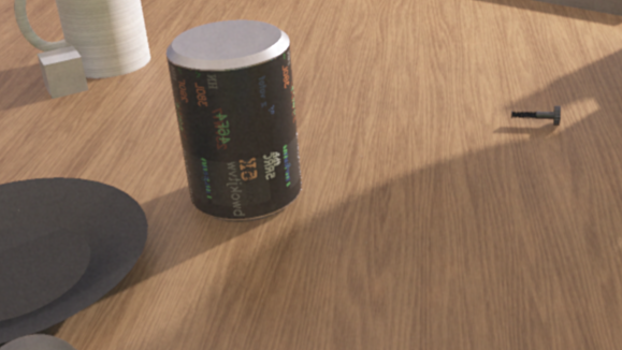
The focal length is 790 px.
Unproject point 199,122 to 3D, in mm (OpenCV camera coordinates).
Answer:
(-66, -31, 465)

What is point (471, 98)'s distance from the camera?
2.074 ft

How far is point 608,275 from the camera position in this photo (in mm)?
430

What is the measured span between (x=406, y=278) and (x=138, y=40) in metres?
0.40

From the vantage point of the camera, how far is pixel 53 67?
2.214 ft

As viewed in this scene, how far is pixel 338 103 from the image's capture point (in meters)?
0.64

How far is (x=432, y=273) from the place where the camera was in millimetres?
442

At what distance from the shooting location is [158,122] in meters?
0.63

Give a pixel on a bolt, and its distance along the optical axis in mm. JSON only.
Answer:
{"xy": [540, 115], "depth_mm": 580}

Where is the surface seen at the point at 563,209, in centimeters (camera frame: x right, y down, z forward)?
(15.6, 2.2, 48.7)

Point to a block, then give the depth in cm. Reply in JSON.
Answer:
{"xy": [62, 72], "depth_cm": 68.1}

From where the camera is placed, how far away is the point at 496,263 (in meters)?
0.45

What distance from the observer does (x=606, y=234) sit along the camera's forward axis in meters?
0.46

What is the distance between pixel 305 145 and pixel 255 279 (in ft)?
0.52
